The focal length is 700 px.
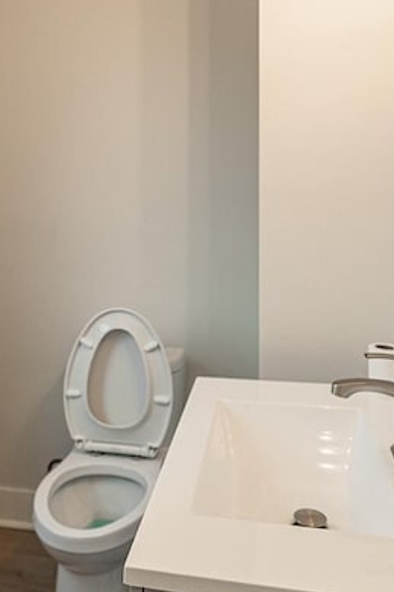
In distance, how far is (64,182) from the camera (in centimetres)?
267

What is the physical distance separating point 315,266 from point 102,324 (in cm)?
83

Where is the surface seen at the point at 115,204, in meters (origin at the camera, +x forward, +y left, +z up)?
(2.65, 0.31, 0.35)

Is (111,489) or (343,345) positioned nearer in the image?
(343,345)

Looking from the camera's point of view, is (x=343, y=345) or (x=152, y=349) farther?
(x=152, y=349)

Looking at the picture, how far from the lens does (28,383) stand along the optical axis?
9.28 ft

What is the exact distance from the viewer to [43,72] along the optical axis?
2.60 m

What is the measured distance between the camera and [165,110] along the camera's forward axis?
101 inches

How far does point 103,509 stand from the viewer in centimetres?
235

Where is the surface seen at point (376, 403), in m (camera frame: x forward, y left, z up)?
(1.67, -0.39, -0.22)

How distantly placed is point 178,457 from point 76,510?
1.10 metres

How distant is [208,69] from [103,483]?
4.80ft

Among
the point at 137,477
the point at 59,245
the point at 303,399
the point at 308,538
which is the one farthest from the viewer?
the point at 59,245

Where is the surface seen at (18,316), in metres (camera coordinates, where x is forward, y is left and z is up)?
(2.80, 0.71, -0.08)

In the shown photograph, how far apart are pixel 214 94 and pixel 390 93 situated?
2.77 ft

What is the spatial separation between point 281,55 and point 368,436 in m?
0.98

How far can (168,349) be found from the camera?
102 inches

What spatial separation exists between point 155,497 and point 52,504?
111 centimetres

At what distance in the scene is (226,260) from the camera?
2614 mm

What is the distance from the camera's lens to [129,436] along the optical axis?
2.44 m

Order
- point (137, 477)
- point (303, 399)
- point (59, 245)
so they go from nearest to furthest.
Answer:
1. point (303, 399)
2. point (137, 477)
3. point (59, 245)

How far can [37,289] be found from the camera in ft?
9.06

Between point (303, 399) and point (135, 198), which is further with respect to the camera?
point (135, 198)
